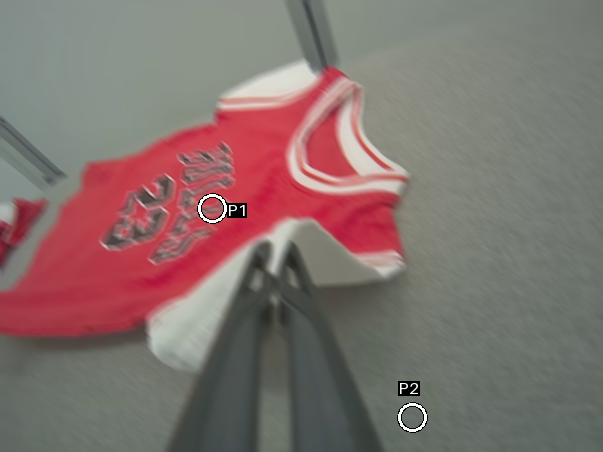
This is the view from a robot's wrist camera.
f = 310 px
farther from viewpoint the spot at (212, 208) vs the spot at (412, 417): spot at (212, 208)
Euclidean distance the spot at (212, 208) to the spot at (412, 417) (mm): 220
